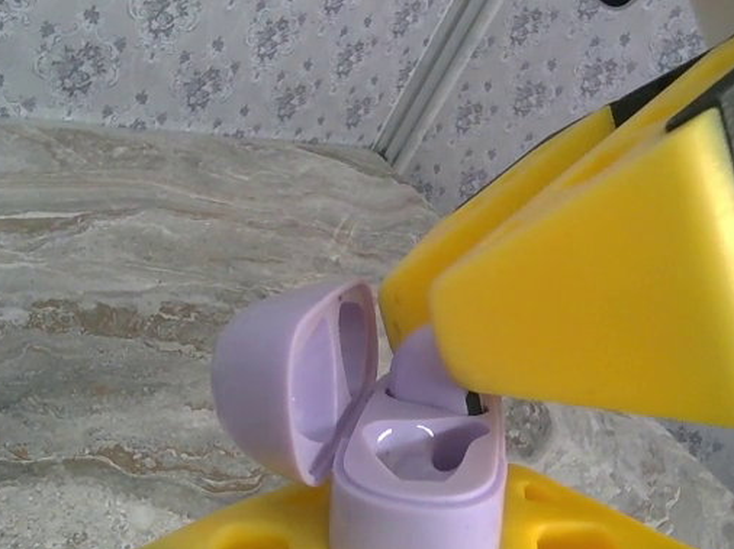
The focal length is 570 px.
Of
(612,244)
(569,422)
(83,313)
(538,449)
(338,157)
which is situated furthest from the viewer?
(338,157)

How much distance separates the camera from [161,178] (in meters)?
0.485

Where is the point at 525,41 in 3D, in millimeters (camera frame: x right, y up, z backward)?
(197, 288, -696)

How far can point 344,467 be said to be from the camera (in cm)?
6.4

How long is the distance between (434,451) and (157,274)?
35.4cm

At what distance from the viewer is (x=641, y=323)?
0.059 metres

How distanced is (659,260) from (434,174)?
76.6 centimetres

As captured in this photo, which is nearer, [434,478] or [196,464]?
[434,478]

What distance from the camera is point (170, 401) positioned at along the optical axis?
320 millimetres

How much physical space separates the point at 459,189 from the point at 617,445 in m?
0.409

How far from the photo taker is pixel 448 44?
743 millimetres

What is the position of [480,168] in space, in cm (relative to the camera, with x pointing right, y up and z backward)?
(15.3, 14.2, -75.9)

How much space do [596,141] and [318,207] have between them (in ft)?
1.564

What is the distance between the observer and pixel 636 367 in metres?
0.061

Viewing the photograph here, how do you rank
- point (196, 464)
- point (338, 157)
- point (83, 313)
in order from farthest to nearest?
point (338, 157)
point (83, 313)
point (196, 464)

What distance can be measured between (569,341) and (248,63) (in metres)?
0.592

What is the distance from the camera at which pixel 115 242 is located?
0.400 meters

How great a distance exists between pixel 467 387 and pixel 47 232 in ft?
1.237

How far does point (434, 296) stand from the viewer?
73mm

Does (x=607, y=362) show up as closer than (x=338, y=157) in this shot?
Yes

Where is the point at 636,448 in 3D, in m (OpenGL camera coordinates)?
(0.248, -0.161, -0.503)

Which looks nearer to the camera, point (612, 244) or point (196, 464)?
point (612, 244)

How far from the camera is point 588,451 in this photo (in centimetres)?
46.7
